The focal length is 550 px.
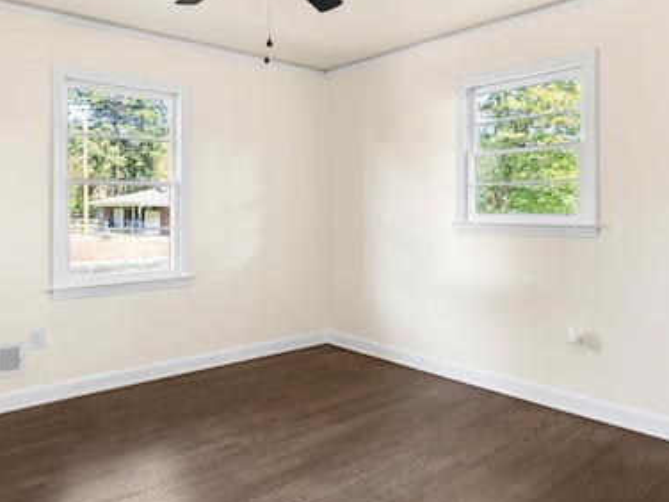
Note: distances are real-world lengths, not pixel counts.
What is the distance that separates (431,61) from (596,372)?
2.59m

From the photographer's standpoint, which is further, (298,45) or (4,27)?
(298,45)

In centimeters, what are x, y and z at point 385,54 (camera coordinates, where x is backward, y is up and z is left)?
(-474, 174, -44)

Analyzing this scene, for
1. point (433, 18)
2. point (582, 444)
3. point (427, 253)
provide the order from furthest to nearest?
point (427, 253), point (433, 18), point (582, 444)

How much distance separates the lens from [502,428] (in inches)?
136

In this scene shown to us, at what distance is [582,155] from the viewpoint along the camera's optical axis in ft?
11.9

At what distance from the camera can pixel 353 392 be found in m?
4.08

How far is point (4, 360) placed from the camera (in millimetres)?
3558

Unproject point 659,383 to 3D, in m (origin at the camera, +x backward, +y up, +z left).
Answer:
(-3.37, -0.76, -1.89)

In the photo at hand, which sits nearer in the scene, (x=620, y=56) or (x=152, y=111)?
(x=620, y=56)

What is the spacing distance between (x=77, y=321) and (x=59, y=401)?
0.55 m

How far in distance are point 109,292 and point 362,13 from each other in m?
2.73

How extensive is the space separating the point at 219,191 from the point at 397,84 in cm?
180

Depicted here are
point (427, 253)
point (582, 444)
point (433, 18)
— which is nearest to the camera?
point (582, 444)

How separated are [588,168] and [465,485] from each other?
2101mm

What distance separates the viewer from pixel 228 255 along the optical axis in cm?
473

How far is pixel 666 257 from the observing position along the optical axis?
3.28 meters

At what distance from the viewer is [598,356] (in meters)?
3.61

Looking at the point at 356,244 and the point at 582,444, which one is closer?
the point at 582,444

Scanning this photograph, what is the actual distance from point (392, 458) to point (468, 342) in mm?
1509

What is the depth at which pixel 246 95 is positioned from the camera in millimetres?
4737

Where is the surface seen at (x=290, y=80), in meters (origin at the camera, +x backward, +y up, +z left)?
(-5.06, 1.62, 0.42)

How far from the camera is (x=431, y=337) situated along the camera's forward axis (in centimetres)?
458
